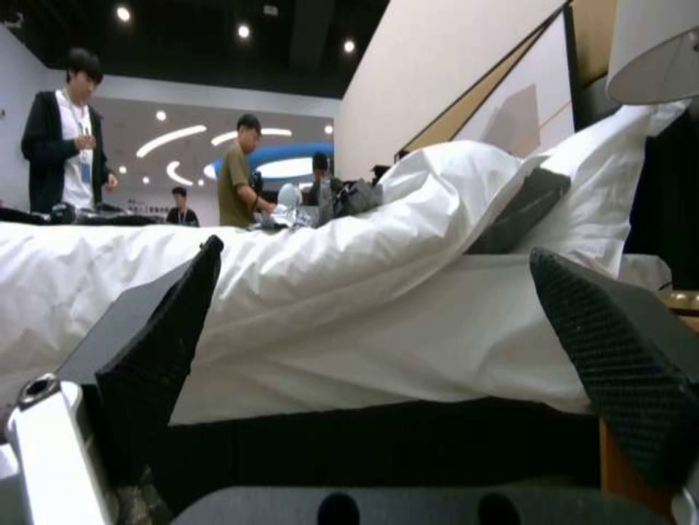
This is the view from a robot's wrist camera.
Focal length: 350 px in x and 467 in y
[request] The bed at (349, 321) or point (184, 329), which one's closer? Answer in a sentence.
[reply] That would be point (184, 329).
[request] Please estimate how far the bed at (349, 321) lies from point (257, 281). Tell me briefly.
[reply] Roughly 16.0 cm in a straight line.
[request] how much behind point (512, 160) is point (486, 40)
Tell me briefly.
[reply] by 84.8 cm
